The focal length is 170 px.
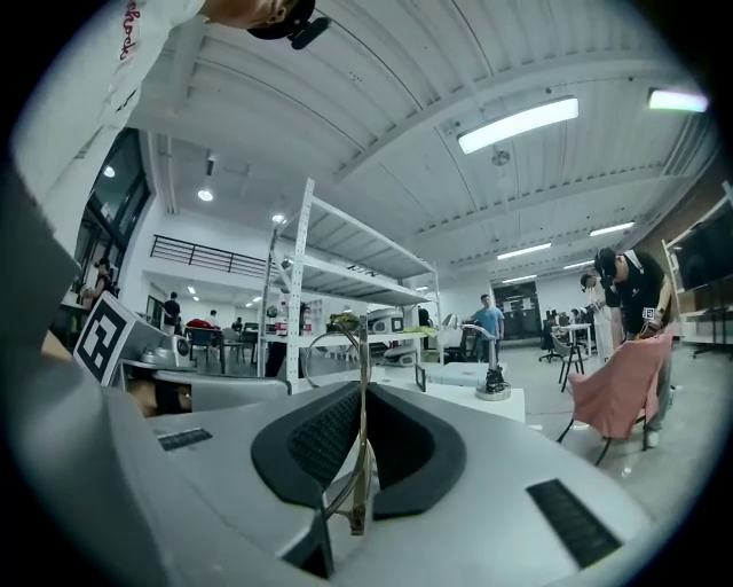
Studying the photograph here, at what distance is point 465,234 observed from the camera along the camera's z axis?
3171 millimetres

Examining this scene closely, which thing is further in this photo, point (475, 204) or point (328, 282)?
point (475, 204)

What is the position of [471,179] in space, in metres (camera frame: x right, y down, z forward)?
(1.396, -1.506, 1.842)

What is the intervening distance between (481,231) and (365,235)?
2.90 m

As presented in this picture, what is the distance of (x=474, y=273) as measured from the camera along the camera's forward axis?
186.88 inches

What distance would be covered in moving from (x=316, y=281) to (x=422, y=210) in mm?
2191

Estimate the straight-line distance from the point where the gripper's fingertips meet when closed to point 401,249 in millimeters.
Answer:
1684

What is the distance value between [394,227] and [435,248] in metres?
1.35

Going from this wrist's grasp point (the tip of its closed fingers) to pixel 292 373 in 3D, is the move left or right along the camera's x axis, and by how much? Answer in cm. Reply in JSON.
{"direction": "left", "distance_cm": 33.2}

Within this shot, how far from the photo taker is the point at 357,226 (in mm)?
1252

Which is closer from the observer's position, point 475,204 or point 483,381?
point 483,381

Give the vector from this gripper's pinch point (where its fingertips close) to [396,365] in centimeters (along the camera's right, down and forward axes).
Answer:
(37.2, 79.4, 182.7)

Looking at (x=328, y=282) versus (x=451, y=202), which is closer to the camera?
(x=328, y=282)

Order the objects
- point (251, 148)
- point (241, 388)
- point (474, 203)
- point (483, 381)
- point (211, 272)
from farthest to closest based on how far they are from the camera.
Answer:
point (211, 272) > point (474, 203) > point (251, 148) > point (483, 381) > point (241, 388)

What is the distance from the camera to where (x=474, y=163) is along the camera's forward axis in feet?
5.23

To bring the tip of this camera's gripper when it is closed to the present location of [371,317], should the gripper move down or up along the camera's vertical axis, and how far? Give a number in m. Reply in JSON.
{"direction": "down", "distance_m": 0.193}

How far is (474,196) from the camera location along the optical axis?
7.026 ft

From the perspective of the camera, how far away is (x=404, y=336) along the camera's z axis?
1.46m

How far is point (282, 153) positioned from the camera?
1.52 metres

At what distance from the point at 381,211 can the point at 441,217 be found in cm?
105.0

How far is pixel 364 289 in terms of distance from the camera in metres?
1.58

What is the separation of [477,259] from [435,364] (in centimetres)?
343.6

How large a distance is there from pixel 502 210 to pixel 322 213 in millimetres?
2767

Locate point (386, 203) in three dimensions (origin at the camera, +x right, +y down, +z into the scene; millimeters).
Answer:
(315, -1361, 2446)

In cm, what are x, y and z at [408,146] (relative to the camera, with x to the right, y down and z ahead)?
(45.5, -157.4, 150.0)

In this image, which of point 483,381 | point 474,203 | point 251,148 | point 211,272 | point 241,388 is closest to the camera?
point 241,388

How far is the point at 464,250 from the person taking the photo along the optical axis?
12.748 ft
